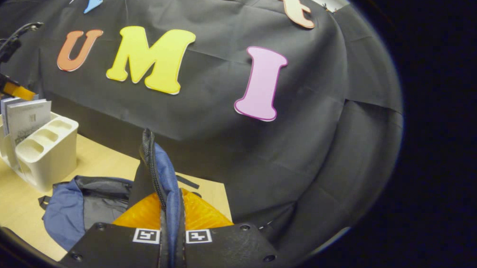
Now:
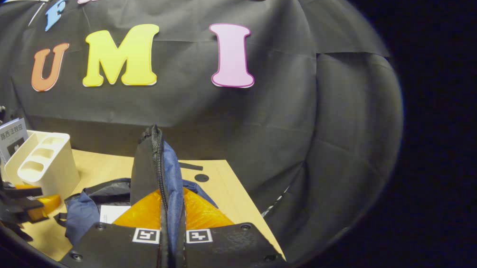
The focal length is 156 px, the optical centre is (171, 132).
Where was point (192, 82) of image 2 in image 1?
[214, 102]
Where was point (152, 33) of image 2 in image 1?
[187, 42]
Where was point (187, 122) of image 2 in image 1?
[196, 140]
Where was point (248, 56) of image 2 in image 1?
[278, 89]
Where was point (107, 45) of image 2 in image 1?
[140, 42]
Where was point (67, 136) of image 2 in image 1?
[76, 124]
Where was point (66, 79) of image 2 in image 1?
[91, 66]
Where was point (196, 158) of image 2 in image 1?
[196, 175]
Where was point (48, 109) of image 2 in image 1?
[66, 91]
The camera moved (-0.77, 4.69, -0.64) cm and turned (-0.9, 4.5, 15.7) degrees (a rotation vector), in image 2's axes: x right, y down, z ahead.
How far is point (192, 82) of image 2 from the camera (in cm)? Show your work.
Match in image 1: (214, 102)
Lens distortion: too large to triangulate
Estimated depth ~ 55.4 cm
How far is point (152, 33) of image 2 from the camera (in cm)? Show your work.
Match in image 1: (187, 42)
Lens distortion: too large to triangulate
Estimated depth ~ 52.2 cm
